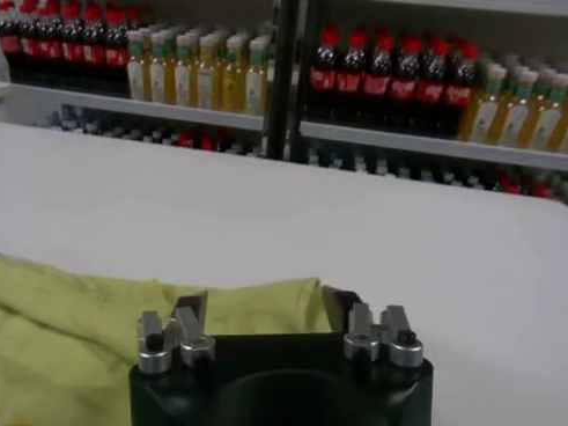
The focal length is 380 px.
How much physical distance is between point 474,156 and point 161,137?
0.971 meters

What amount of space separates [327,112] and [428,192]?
1.903 ft

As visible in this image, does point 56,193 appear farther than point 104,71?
No

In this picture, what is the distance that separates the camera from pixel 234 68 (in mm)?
1081

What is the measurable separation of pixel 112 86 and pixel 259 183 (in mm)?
846

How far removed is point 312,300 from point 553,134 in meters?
1.011

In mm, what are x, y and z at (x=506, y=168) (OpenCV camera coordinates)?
(685, -137, 1232)

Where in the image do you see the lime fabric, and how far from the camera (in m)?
[23,324], 0.285 m

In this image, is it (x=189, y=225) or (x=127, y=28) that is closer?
(x=189, y=225)

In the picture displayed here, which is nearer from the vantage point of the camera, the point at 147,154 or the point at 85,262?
the point at 85,262

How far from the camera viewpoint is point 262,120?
1099 millimetres

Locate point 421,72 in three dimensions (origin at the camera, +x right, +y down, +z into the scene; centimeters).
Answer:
(35.6, -36.6, 102.6)

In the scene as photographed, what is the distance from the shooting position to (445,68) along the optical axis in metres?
1.017

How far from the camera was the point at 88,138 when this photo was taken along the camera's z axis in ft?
2.080

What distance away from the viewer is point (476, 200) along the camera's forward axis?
58.0 cm

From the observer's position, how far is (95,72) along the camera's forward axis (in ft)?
3.715

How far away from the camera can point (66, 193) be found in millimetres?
471

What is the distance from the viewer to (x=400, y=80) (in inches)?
40.49
